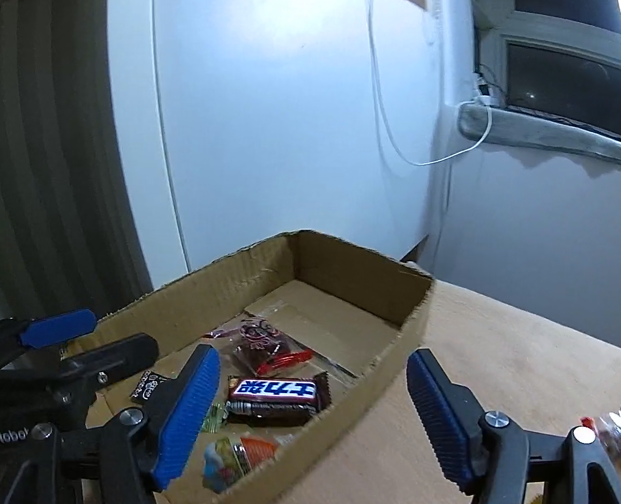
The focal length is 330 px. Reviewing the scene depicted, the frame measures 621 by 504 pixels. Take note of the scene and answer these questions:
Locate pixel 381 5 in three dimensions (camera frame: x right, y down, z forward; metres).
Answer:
(0.105, -0.371, 0.386)

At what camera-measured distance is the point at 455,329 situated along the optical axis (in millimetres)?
286

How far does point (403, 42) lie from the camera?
46.0 centimetres

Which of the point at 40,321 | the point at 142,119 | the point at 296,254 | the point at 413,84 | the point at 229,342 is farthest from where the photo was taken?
the point at 413,84

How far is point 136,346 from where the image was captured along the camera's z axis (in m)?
0.138

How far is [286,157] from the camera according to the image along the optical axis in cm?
34.0

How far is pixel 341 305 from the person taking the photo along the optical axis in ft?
1.057

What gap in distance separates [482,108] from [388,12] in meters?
0.306

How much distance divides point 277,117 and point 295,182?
7.8cm

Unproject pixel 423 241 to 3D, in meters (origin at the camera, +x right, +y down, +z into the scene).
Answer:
(0.279, -0.028, 0.784)

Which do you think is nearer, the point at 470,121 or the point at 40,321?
the point at 40,321

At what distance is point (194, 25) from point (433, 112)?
550mm

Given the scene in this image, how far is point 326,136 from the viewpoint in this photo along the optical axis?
1.247 feet

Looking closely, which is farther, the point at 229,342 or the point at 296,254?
the point at 296,254

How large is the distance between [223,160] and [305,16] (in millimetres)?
190

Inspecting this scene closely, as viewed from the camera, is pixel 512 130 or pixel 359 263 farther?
pixel 512 130

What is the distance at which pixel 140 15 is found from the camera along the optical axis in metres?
0.166

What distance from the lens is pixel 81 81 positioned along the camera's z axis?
0.228 m

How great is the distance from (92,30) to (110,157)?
106 mm

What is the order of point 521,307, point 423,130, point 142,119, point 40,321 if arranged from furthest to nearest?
point 521,307, point 423,130, point 142,119, point 40,321

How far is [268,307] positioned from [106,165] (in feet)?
0.651

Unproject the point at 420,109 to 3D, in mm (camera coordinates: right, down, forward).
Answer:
(209, -273, 565)

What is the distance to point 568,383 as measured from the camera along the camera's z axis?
8.06 inches
